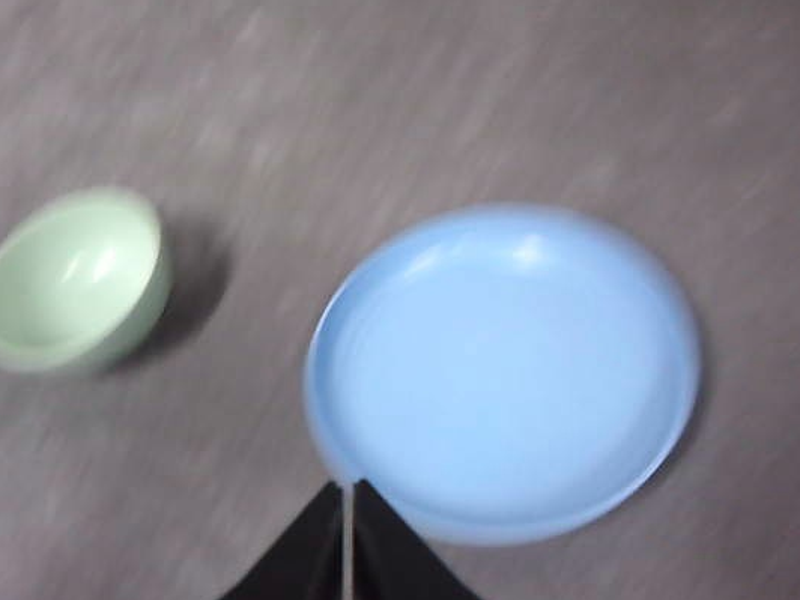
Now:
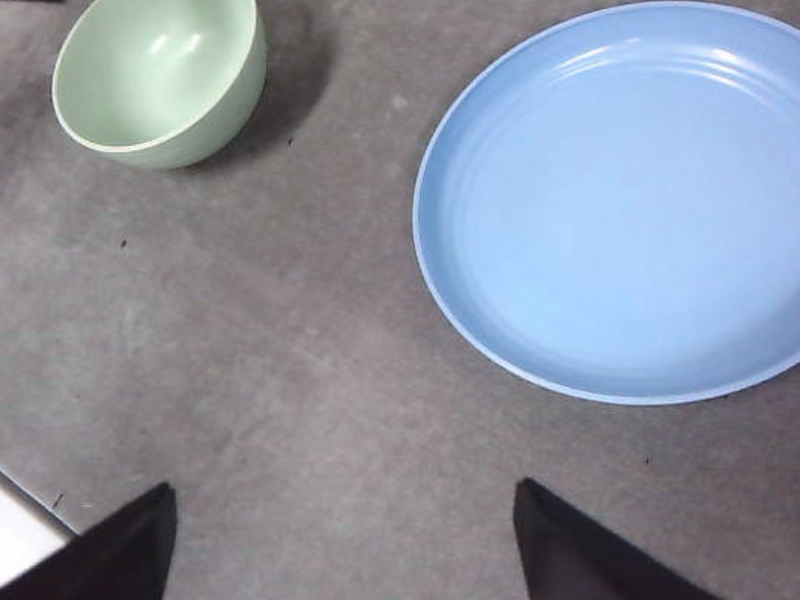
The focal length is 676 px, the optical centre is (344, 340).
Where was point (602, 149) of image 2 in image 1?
[450, 327]
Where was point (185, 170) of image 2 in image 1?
[100, 371]
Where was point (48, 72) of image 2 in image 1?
out of view
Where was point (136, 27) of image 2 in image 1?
[56, 254]
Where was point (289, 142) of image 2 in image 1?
[195, 340]
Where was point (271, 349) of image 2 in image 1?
[190, 523]
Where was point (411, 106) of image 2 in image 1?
[298, 303]
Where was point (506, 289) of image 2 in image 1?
[390, 445]
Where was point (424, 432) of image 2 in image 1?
hidden
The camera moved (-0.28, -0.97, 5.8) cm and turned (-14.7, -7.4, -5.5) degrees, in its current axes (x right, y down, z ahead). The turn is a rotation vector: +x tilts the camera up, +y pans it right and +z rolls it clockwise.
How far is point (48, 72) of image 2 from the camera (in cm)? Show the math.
In image 1: out of view, so can't triangulate
Depth by eye ≈ 50.0 cm
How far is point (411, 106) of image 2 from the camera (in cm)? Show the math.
In image 1: (298, 303)
Lens distortion: small
Corrected for the turn = (298, 303) rotated by (14.7, 7.4, 5.5) degrees = (398, 122)
Parallax in y = 122 - 106 = 16 px
Pixels from centre = 122 - 340 = -218 px
Depth = (focal length × move down - pixels from centre × move ahead) / parallax = (676 × (-0.97) - (-218) × 5.8) / 16 = (-655.72 - (-1264.4)) / 16 = 608.68 / 16 = 38.0 cm
